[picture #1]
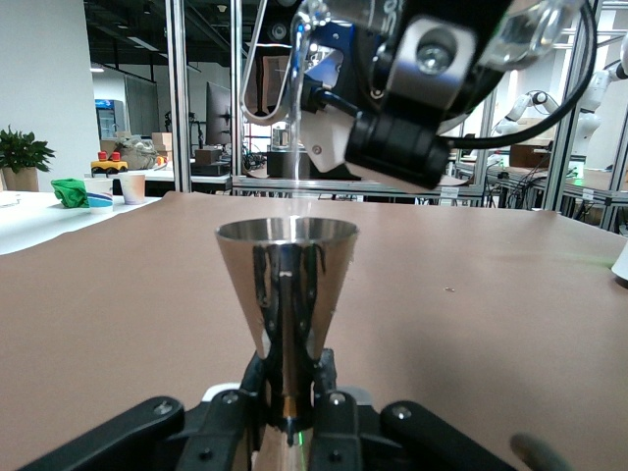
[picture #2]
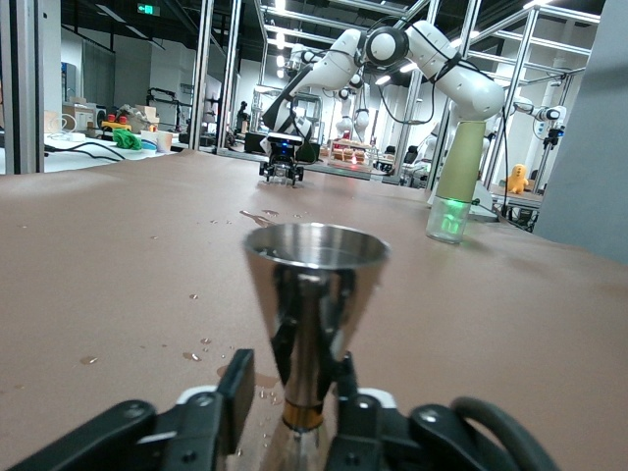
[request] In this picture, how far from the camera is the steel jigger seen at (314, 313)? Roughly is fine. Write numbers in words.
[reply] one hundred thirteen millimetres
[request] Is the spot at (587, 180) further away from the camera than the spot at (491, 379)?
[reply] yes
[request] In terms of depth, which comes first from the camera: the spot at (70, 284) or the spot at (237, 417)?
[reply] the spot at (237, 417)
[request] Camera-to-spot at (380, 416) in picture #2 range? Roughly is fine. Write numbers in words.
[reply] one hundred twelve millimetres
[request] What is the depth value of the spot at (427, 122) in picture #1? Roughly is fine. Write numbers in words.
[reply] one hundred forty-six millimetres
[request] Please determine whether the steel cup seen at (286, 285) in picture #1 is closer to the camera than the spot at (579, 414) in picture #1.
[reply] yes
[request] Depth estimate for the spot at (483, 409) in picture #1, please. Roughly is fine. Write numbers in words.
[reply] two hundred eighty-six millimetres
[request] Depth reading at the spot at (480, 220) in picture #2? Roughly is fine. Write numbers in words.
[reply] one thousand one hundred thirty-one millimetres
